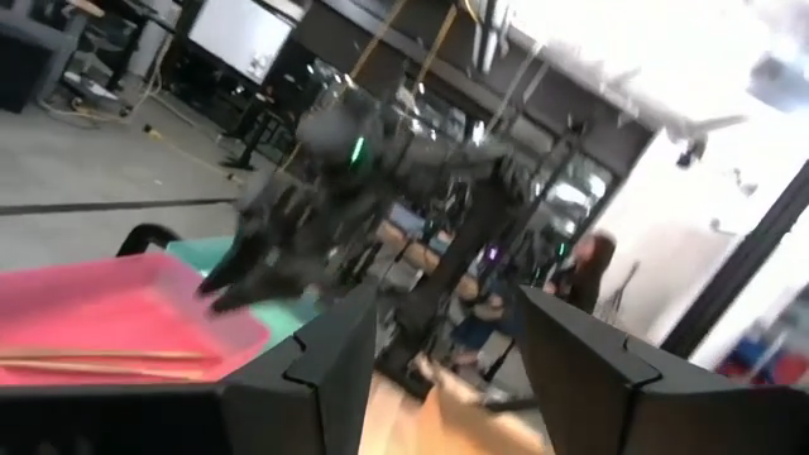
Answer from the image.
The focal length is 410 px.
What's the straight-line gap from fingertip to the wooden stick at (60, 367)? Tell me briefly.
Close to 44.6 centimeters.
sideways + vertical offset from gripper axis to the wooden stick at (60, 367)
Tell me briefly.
Go 33.8 centimeters to the left and 19.4 centimeters down.
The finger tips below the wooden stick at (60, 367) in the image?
No.
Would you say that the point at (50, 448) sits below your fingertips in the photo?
Yes.
